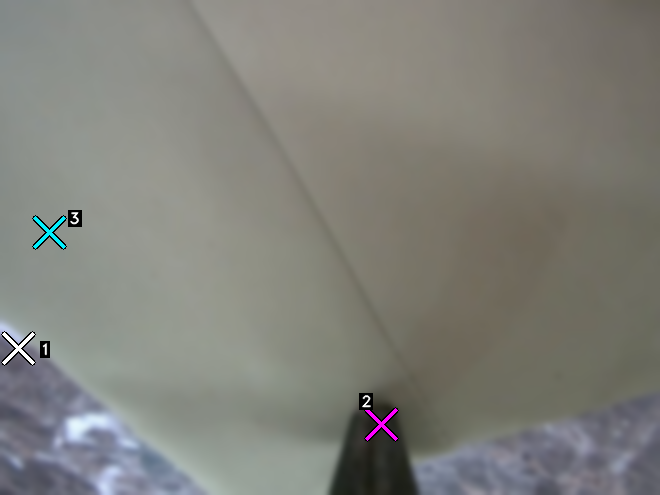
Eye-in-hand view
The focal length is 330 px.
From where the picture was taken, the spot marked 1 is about 12 centimetres away.
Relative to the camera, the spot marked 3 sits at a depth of 9 centimetres.
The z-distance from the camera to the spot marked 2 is 8 centimetres.
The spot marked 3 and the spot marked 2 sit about 9 centimetres from each other.
